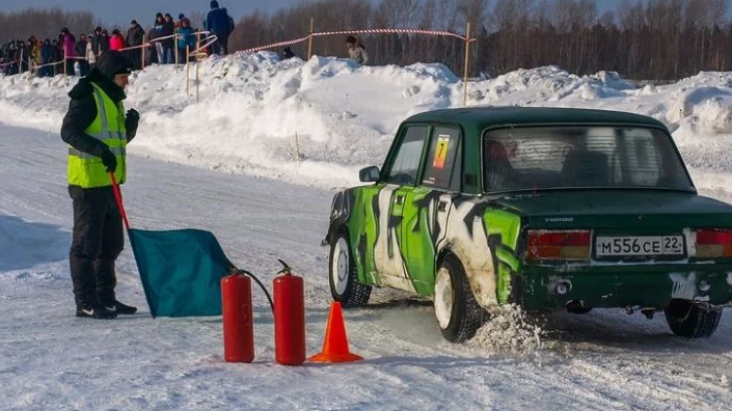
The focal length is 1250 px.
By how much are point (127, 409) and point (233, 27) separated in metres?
34.2

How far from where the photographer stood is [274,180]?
73.3 feet

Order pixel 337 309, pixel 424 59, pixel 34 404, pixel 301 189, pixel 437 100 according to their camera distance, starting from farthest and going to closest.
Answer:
pixel 424 59
pixel 437 100
pixel 301 189
pixel 337 309
pixel 34 404

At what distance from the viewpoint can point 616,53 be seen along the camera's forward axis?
2641 inches

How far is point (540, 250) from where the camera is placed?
7194 millimetres

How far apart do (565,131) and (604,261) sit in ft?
4.10

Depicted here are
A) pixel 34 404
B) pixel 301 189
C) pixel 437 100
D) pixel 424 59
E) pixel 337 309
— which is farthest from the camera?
pixel 424 59

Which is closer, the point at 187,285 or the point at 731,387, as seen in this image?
the point at 731,387

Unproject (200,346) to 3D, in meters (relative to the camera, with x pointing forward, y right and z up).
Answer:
(7.89, -1.04, -0.88)

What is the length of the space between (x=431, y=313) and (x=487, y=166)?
1.65 metres

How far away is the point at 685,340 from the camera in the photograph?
8.19 metres

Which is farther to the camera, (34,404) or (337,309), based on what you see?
(337,309)

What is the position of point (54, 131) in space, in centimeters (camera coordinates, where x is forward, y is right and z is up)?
(3537, -880, 210)

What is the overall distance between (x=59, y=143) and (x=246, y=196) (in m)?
11.4

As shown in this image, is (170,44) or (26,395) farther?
(170,44)

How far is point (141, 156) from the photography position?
27.6 meters

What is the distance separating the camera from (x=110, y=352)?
7.59 meters

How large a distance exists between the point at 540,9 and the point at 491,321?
65028 mm

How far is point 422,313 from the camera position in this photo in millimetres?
9302

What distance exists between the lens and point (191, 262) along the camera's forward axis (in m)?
8.54

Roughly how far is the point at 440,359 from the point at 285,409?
1.56m

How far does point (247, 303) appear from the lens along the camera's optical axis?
729 centimetres

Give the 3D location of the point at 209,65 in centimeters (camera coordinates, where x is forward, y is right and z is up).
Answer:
(3923, -492, 438)
